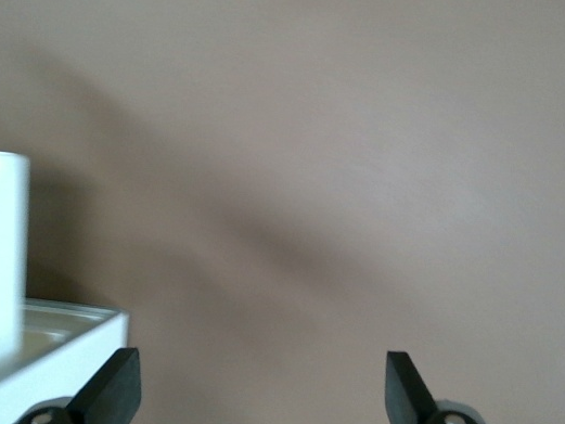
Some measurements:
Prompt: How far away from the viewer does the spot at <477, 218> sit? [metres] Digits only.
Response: 0.409

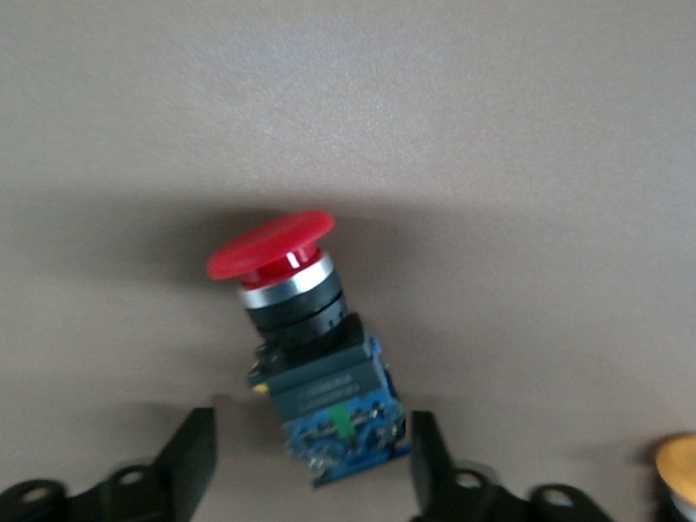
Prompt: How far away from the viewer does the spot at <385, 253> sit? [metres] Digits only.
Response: 0.157

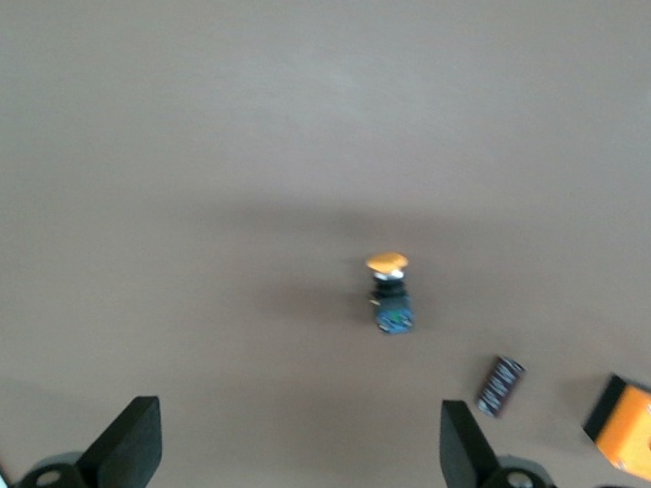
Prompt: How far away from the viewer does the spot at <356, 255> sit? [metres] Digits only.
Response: 0.512

